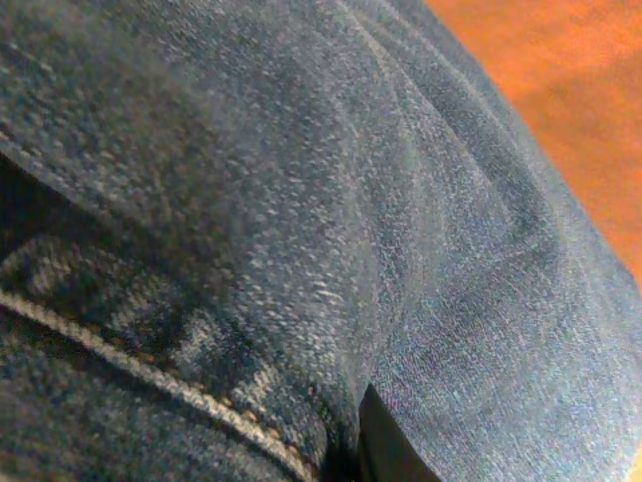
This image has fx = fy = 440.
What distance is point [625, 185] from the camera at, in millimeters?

313 mm from the camera.

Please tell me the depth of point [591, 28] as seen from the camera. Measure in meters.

Maybe 0.332 m.

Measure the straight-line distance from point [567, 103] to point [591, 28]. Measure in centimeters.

6.3 cm or so.

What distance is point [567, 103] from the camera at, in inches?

12.9 in or so.

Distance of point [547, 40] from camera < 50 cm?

Yep

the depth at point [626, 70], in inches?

Around 12.7 in.

